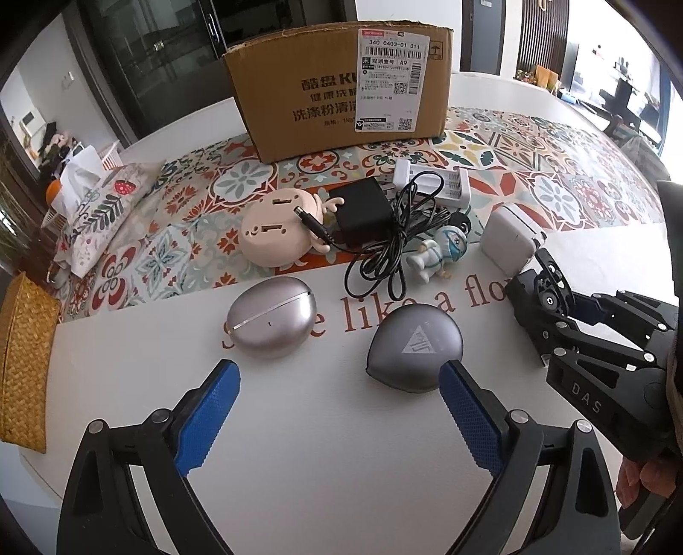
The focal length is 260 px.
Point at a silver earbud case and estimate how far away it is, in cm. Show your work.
Location: (271, 316)
Edges: (238, 345), (310, 289)
Apparent size = sqrt((310 - 238)^2 + (345 - 289)^2) = 91 px
True size: about 6.1 cm
Distance from the camera = focal length * true size / apparent size = 260 * 6.1 / 91 = 17.4 cm
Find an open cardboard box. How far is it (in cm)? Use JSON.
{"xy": [342, 86], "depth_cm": 21.2}
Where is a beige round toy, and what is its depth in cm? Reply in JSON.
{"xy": [278, 231], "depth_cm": 18.3}
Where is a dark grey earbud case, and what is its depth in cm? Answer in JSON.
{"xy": [414, 348], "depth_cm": 13.9}
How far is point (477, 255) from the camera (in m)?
0.19
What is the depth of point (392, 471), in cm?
13.1
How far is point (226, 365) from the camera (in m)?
0.10
